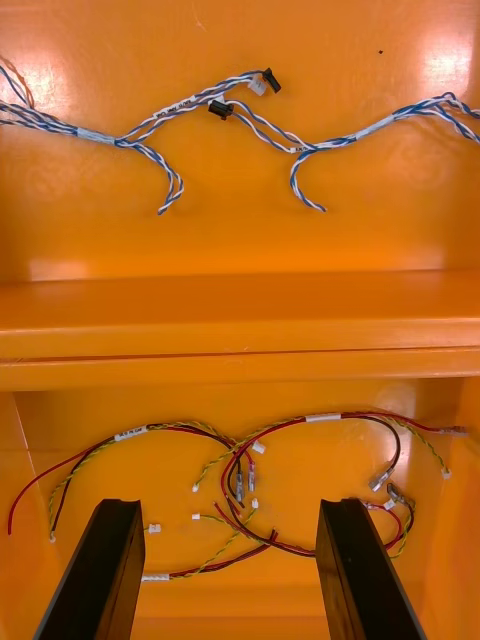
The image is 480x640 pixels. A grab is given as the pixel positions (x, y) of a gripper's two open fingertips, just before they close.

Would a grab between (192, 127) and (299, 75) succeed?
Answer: Yes

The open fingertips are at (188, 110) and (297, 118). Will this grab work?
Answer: Yes

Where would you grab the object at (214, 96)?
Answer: [[181, 131], [305, 57]]

